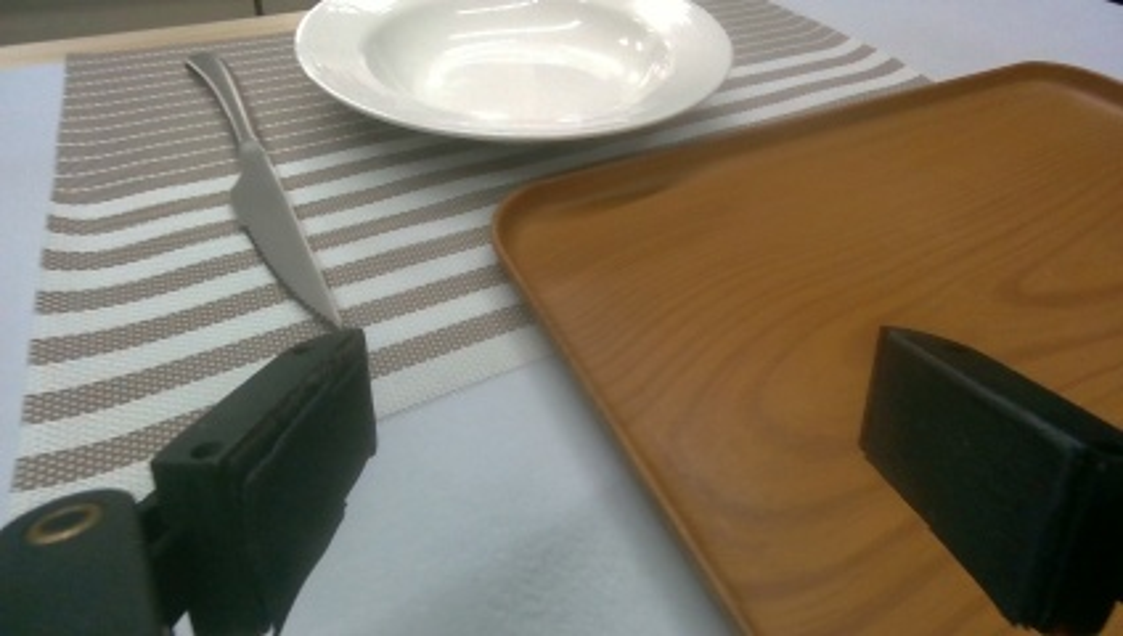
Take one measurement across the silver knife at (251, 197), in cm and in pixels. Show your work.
Physical size ≈ 2.0 cm
Opposite edges: (234, 205), (280, 184)
Size in the image = √((280 − 234)² + (205 − 184)²) = 51 px
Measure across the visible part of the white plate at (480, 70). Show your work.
Physical size ≈ 18.8 cm
Opposite edges: (305, 70), (727, 70)
Size in the image = 727 − 305 = 422 px
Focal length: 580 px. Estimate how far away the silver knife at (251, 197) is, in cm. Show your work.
Depth = focal length × physical size ÷ size in the image = 580 × 2.0 ÷ 51 = 22.7 cm
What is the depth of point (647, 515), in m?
0.155
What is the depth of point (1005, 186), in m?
0.268
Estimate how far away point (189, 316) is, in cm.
19.3
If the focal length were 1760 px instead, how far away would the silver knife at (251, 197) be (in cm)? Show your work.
Depth = focal length × physical size ÷ size in the image = 1760 × 2.0 ÷ 51 = 69.0 cm
